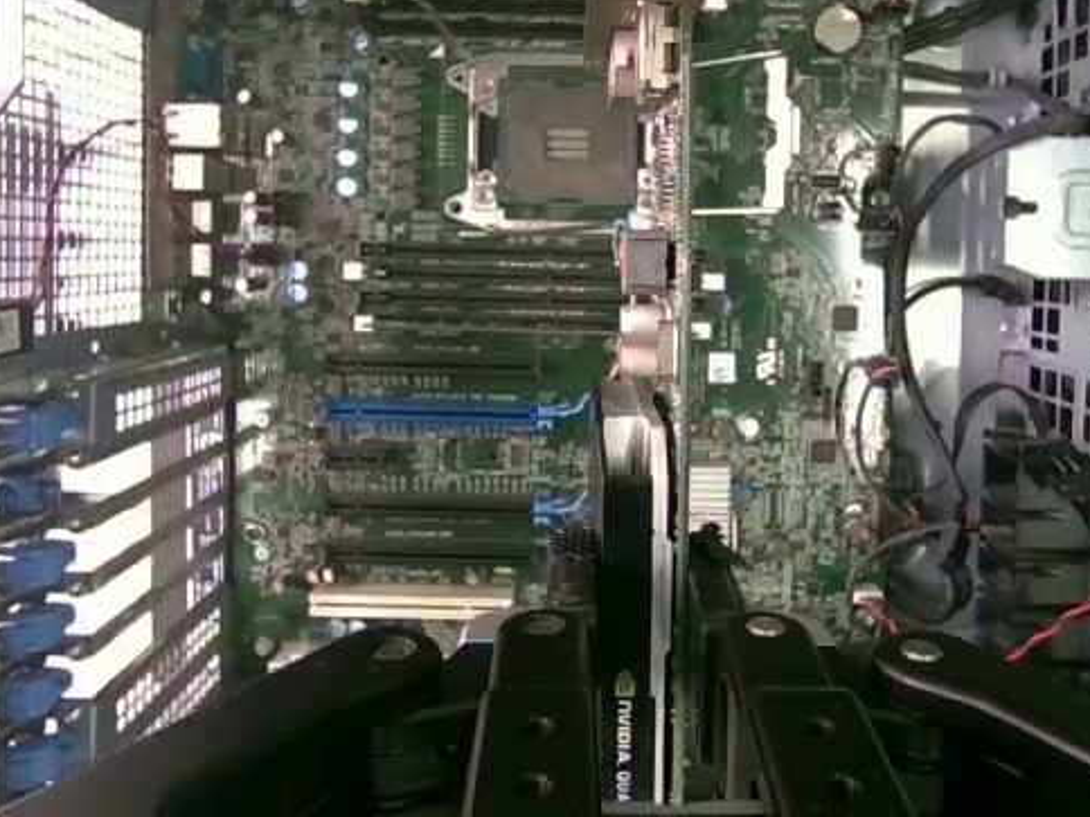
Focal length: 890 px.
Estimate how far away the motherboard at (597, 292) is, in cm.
38.3
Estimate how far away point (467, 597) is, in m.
0.37
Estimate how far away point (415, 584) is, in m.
0.39
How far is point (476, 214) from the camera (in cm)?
37.9
